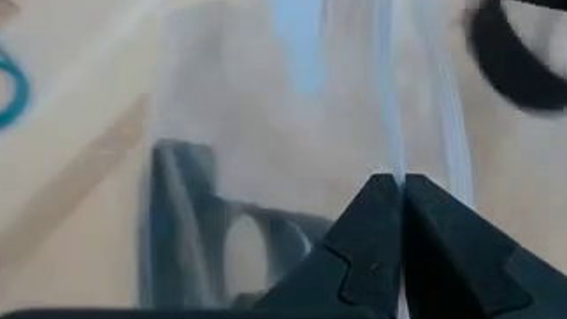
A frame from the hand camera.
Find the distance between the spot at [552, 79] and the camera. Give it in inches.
Maybe 10.8 in.
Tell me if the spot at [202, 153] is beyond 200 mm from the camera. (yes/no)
yes
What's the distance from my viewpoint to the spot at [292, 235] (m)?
Somewhere near 0.236 m.
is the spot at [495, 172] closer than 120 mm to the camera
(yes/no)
no
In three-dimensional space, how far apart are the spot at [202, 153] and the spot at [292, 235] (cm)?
Somewhere around 5.2 cm.
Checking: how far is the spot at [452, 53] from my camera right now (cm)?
Around 27.5 cm.
